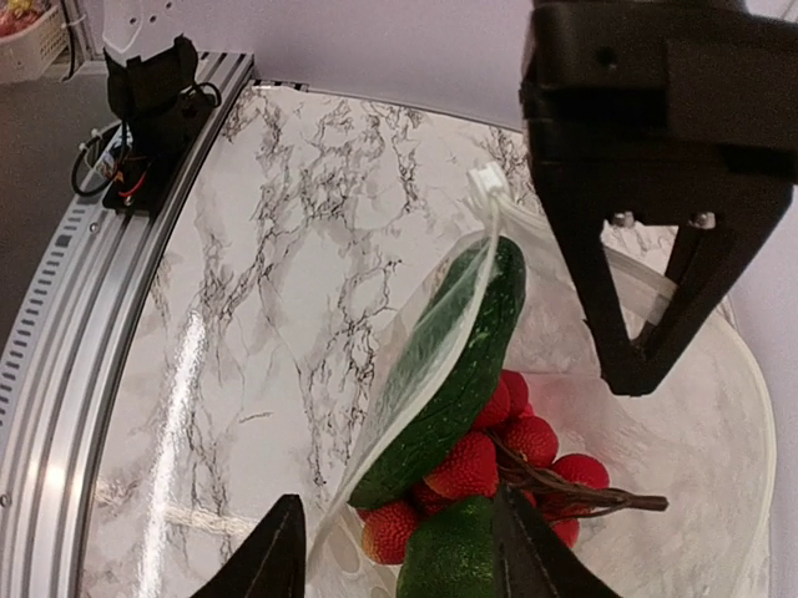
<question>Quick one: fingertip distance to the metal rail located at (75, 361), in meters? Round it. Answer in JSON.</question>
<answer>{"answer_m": 0.34}</answer>
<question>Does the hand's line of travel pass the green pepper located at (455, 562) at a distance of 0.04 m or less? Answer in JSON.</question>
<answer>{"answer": false}</answer>
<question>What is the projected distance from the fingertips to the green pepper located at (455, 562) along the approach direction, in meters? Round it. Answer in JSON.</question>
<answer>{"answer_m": 0.03}</answer>
